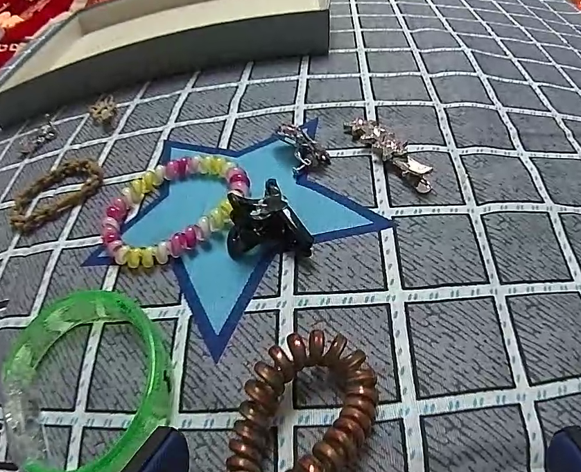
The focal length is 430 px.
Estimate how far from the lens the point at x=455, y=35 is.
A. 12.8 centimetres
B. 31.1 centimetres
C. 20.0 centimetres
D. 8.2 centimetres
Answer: B. 31.1 centimetres
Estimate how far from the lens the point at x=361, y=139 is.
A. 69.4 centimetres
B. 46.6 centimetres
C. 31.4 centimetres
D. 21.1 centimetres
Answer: D. 21.1 centimetres
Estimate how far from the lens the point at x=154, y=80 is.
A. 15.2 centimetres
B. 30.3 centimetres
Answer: B. 30.3 centimetres
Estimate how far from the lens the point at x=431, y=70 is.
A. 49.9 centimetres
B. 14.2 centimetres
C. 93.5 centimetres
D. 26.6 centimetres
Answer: D. 26.6 centimetres
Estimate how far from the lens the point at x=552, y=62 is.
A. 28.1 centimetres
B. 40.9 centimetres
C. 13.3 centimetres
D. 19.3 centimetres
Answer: A. 28.1 centimetres
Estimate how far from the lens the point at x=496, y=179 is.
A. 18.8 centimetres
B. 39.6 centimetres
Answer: A. 18.8 centimetres
